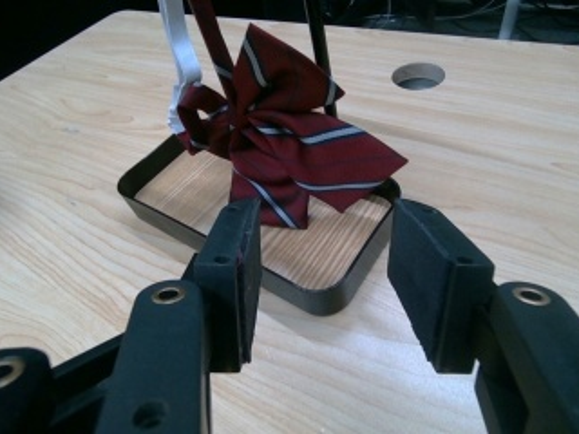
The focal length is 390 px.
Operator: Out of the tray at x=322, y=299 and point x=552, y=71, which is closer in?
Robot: Looks like the tray at x=322, y=299.
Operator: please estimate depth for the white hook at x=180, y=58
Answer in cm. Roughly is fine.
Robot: Its depth is about 22 centimetres.
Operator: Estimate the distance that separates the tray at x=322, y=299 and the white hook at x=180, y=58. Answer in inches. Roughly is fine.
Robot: Looks like 6 inches.
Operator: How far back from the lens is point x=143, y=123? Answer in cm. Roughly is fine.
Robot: Roughly 41 centimetres from the viewpoint.
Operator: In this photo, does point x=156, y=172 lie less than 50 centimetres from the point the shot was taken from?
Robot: yep
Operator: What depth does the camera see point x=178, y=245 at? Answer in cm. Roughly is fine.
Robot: 29 centimetres from the camera.
